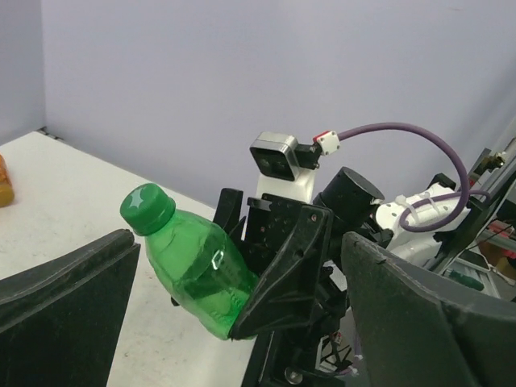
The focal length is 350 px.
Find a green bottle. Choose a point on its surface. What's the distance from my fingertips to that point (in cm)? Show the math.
Where the fingertips would meet: at (236, 237), depth: about 14.9 cm
Green bottle: at (206, 278), depth: about 23.6 cm
Ahead = object depth - fingertip depth = 23.6 - 14.9 = 8.7 cm
Right of the fingertips: about -2.3 cm
Down from the fingertips: about 3.8 cm
Straight-line distance = sqrt(ahead^2 + right^2 + down^2) = sqrt(8.7^2 + (-2.3)^2 + 3.8^2) = 9.8 cm
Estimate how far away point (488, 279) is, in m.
0.97
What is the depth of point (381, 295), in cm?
10.3
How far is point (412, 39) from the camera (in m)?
0.64
